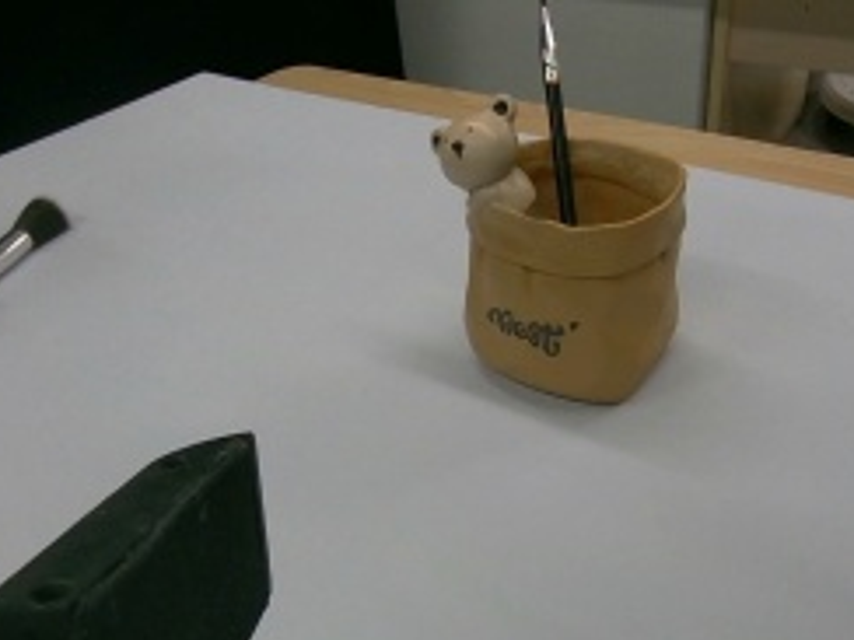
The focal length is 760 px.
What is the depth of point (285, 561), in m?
0.249
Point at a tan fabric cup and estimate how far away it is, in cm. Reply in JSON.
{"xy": [575, 285], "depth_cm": 25.7}
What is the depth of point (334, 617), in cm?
23.1
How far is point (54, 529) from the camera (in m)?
0.266
